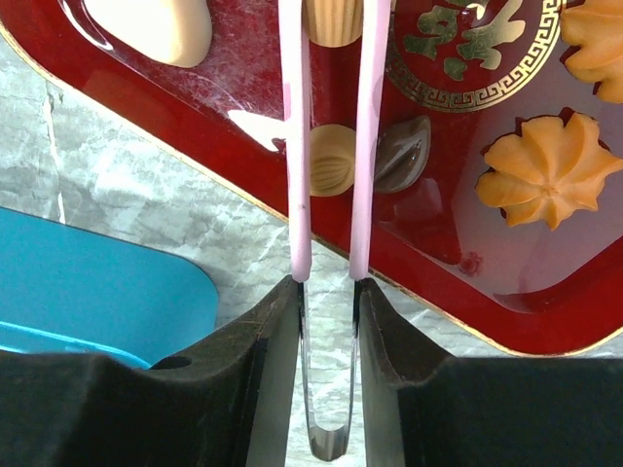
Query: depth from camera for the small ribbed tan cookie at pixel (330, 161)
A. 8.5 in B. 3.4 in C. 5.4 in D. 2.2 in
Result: C
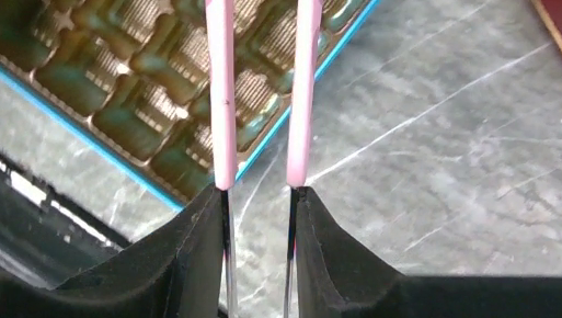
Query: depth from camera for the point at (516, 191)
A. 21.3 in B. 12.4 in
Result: B
